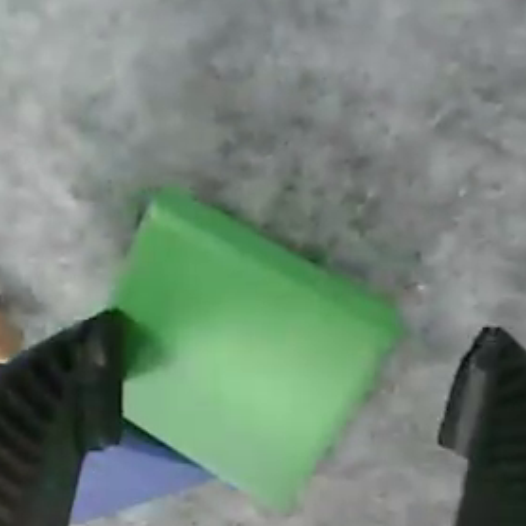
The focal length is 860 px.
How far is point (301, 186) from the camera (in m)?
0.111
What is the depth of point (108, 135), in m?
0.108
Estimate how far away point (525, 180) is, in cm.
10.8
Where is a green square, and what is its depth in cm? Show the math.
Location: (260, 349)
Edge pixels: (117, 287), (350, 416)
Size in the image = √((350 − 117)² + (416 − 287)²) = 266 px
Actual size ≈ 3.4 cm
Depth = focal length × actual size ÷ size in the image = 860 × 3.4 ÷ 266 = 11.0 cm
